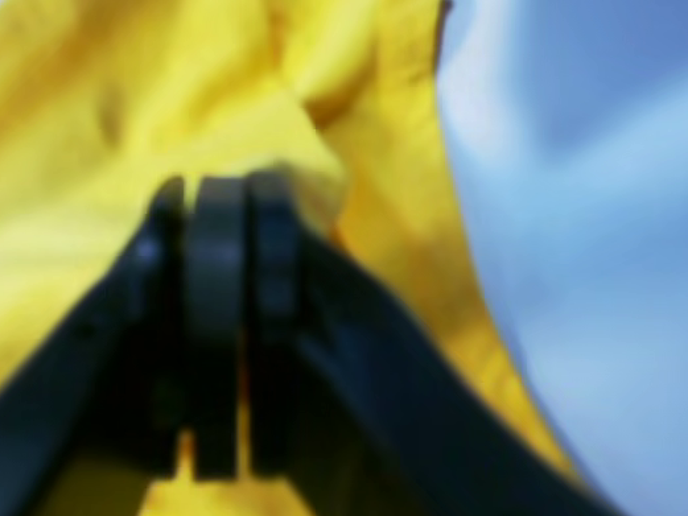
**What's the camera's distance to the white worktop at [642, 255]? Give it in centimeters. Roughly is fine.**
21 cm

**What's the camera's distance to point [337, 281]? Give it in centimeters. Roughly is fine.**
9 cm

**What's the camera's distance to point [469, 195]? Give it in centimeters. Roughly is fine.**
23 cm

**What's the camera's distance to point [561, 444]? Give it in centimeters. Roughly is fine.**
20 cm

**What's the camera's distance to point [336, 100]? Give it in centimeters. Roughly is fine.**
23 cm

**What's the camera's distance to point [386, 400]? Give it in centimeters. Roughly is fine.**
7 cm

